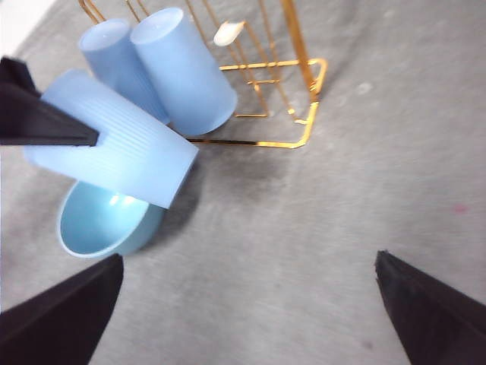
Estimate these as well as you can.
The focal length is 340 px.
Scanning the image from right to left, would you reach the ribbed blue cup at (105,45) before or after the gripper?
after
If the camera rolled a half turn around its lens axis, which side of the image would the bowl at (103,222) be on, right or left?
right
